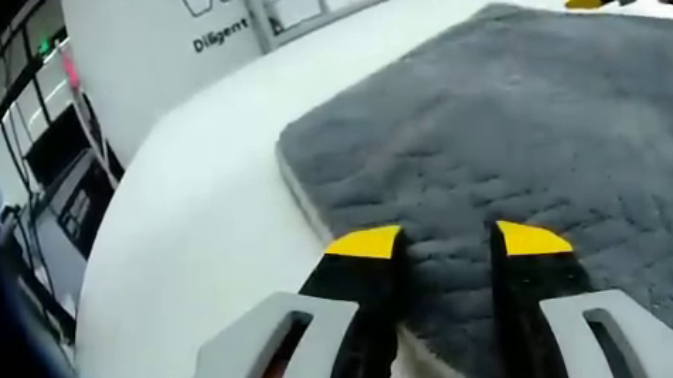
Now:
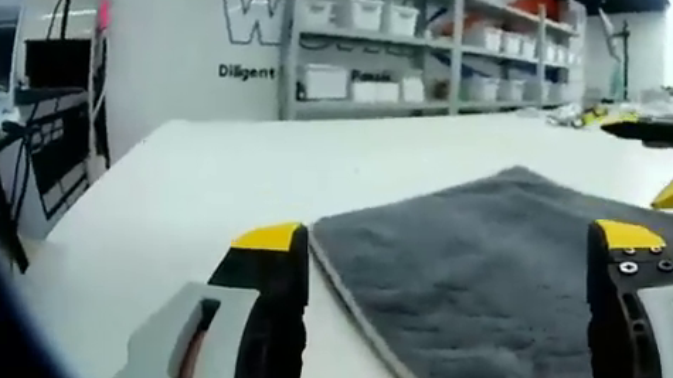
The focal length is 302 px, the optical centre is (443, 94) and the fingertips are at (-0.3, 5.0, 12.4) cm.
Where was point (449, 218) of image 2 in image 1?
[419, 75]
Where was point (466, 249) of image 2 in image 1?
[437, 102]
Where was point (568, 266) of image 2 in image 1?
[564, 92]
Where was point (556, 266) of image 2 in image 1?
[548, 95]
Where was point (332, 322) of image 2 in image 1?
[296, 237]
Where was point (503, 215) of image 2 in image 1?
[480, 54]
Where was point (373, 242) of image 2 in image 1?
[334, 131]
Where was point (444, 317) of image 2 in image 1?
[413, 198]
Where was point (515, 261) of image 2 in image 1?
[496, 99]
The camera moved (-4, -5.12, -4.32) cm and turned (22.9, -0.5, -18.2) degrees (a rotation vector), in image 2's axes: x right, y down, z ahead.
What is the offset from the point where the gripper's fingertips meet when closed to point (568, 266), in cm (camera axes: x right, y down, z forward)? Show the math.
Same point in image 1: (564, 92)
Lens distortion: too large to triangulate
Depth by eye ≈ 21.5 cm
Right of the camera ≈ 11.0 cm
Down from the camera ≈ 15.1 cm
Offset = (right, down, depth) − fingertips = (11.0, 15.1, 21.5) − (-0.3, 5.0, 12.4) = (11.3, 10.1, 9.1) cm
Between the fingers? no
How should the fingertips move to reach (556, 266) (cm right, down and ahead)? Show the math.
Same point in image 1: (548, 95)
Lens distortion: too large to triangulate
Depth by eye ≈ 21.7 cm
Right of the camera ≈ 9.8 cm
Down from the camera ≈ 15.0 cm
Offset = (right, down, depth) − fingertips = (9.8, 15.0, 21.7) − (-0.3, 5.0, 12.4) = (10.1, 10.0, 9.3) cm
Between the fingers? no
